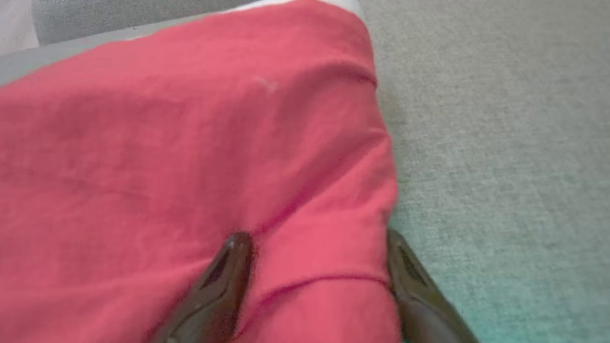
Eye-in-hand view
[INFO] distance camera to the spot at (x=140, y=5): 382 mm.
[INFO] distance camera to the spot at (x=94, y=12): 388 mm.
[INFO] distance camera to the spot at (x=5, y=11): 1185 mm.
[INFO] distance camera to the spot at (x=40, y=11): 393 mm.
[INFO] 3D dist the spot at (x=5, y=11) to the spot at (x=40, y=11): 1134 mm.
